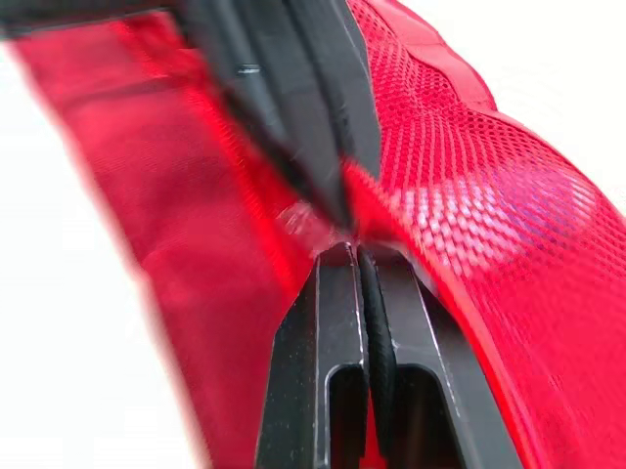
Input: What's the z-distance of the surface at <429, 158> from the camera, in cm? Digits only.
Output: 12.3
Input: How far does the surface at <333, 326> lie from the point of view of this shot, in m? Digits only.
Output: 0.062
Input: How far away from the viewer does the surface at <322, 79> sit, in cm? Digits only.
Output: 8.6
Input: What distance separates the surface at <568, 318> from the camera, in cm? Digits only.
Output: 10.4
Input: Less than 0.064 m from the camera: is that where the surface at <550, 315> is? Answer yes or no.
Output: No.
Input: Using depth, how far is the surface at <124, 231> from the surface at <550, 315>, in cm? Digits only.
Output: 13.0
